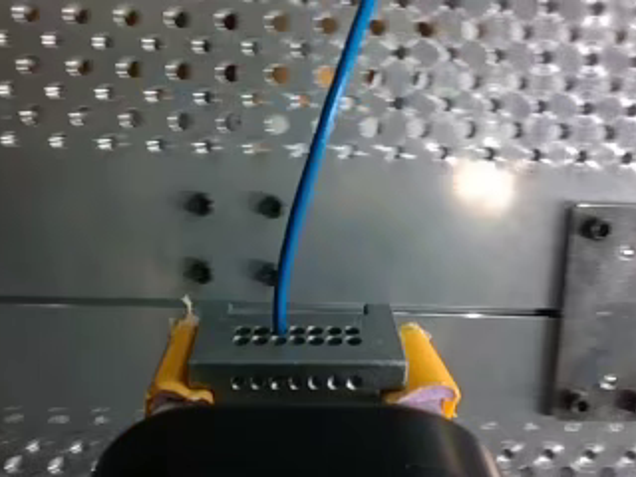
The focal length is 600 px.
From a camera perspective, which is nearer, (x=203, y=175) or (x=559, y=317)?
(x=203, y=175)

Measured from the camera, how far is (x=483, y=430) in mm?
284

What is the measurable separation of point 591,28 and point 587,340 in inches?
5.28

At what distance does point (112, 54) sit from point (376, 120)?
0.11 metres

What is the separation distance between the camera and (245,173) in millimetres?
255

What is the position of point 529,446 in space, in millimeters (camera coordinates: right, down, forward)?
(100, 98, 287)

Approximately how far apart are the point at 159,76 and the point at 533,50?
0.507 ft

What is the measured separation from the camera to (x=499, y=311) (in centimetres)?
27.4

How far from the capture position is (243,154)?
253 mm

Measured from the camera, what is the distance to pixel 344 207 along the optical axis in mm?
261

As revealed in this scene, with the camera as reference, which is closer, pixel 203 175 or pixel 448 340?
pixel 203 175

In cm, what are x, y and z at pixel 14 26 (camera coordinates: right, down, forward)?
(-12.1, -8.5, 23.7)

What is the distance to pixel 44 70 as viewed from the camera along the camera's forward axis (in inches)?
9.49

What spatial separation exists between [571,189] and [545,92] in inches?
1.71

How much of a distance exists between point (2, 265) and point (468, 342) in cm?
20.9

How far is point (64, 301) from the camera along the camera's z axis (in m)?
0.26

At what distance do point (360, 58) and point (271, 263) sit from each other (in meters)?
0.09

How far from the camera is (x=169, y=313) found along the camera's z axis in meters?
0.26

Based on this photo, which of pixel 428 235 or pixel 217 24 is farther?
pixel 428 235

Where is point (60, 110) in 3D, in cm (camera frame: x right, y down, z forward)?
(-10.6, -5.3, 24.4)

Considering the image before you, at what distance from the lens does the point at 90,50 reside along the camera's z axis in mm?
241
